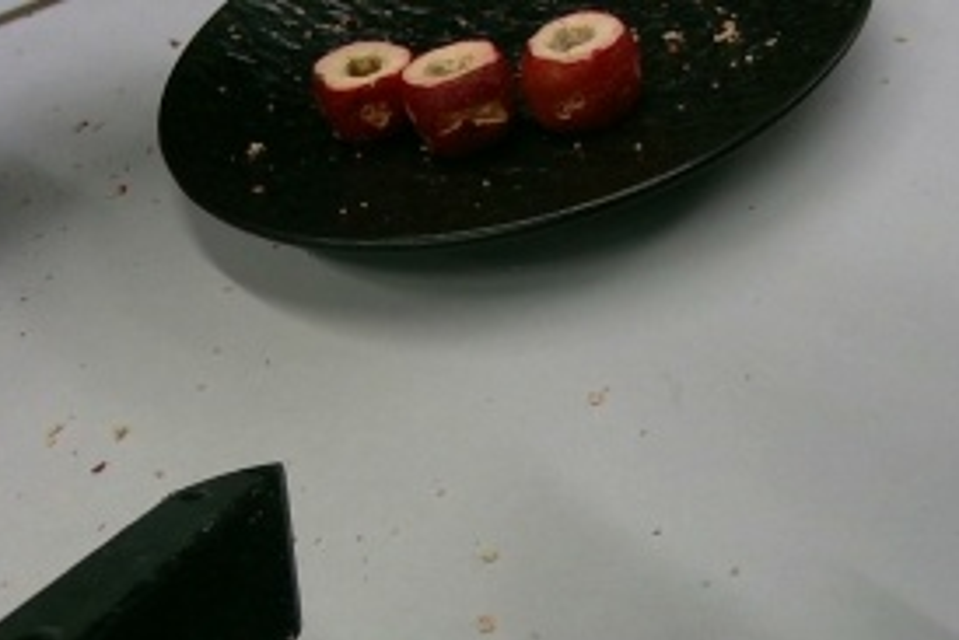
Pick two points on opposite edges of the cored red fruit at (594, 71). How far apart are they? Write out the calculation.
Physical span ≈ 2.9 cm
Opposite edges: (523, 71), (638, 71)
Span in the image = 638 - 523 = 115 px
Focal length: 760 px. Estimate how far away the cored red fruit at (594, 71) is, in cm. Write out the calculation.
Depth = focal length × physical span / span in the image = 760 × 2.9 / 115 = 19.2 cm
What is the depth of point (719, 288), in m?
0.172
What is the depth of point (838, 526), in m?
0.134
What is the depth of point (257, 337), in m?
0.190
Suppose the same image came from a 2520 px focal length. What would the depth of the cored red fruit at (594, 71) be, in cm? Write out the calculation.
Depth = focal length × physical span / span in the image = 2520 × 2.9 / 115 = 63.5 cm
